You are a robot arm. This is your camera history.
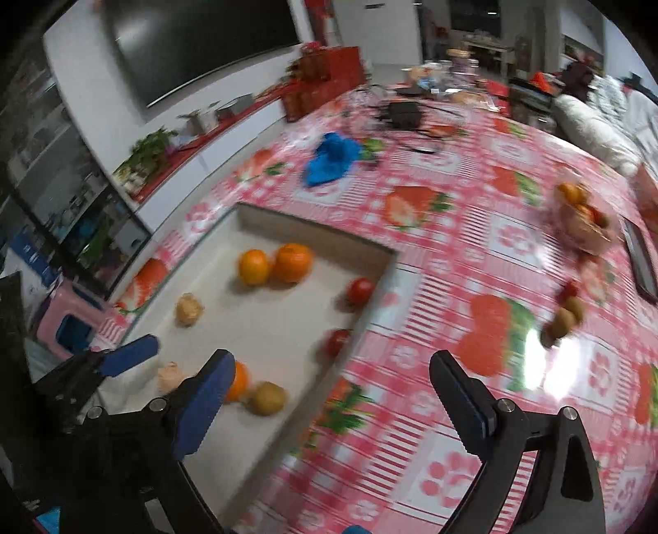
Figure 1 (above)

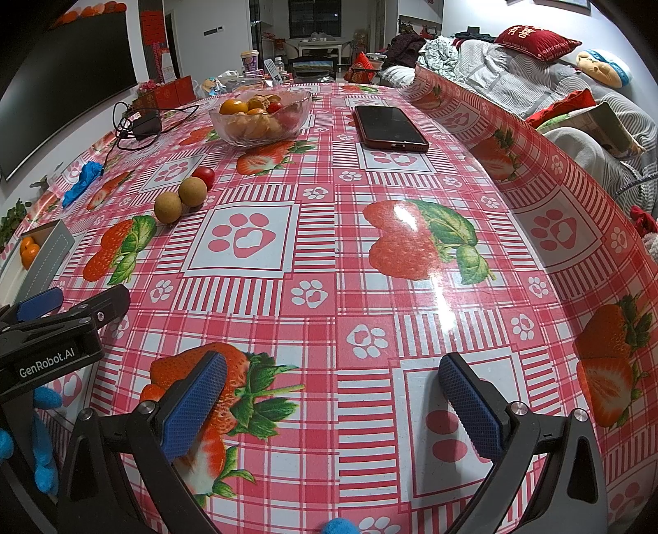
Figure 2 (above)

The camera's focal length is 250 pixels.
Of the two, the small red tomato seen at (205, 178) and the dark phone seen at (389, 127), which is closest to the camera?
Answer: the small red tomato
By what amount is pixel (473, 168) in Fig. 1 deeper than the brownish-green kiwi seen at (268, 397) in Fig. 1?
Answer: roughly 140 mm
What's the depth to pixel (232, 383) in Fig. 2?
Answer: roughly 104 mm
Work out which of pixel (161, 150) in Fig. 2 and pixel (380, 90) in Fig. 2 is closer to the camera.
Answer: pixel (161, 150) in Fig. 2
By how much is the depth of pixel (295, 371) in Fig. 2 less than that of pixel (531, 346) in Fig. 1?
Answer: 50 mm
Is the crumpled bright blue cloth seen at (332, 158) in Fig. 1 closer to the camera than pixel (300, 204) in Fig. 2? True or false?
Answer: false
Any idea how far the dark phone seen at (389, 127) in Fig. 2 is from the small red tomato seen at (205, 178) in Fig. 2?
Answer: roughly 216 mm
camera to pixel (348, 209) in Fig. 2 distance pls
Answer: roughly 176 mm
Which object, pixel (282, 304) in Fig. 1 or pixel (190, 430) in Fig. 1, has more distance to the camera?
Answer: pixel (282, 304) in Fig. 1
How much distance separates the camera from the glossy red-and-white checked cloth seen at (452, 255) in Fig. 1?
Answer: roughly 225 mm
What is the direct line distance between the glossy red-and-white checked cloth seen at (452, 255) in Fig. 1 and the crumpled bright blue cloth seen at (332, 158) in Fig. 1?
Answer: roughly 223 mm
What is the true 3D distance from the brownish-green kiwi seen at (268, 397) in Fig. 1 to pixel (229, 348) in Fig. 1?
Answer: roughly 72 mm
